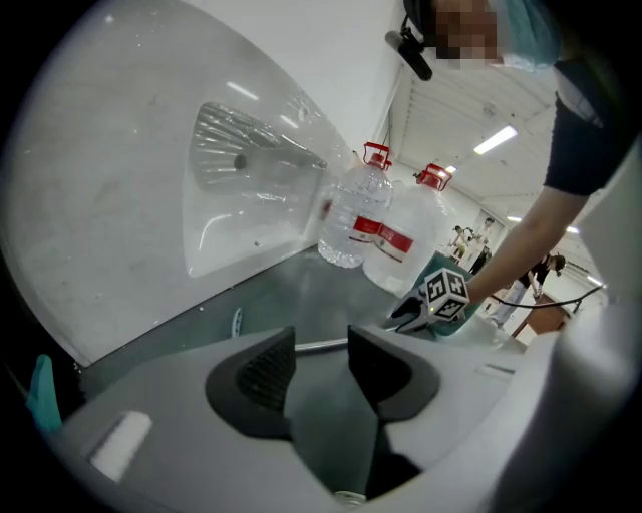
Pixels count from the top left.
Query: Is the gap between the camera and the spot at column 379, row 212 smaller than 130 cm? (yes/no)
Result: yes
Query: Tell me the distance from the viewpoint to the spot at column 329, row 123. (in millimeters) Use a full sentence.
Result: The range from the camera to the spot at column 329, row 123 is 380 mm.
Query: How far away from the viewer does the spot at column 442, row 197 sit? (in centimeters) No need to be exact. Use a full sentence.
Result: The spot at column 442, row 197 appears at a camera distance of 50 cm.
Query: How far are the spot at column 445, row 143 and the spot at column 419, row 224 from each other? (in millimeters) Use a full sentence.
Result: The distance of the spot at column 445, row 143 from the spot at column 419, row 224 is about 4939 mm.
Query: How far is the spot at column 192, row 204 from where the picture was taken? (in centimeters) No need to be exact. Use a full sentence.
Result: The z-distance from the camera to the spot at column 192, row 204 is 21 cm.
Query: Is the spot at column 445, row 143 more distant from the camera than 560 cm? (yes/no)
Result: no
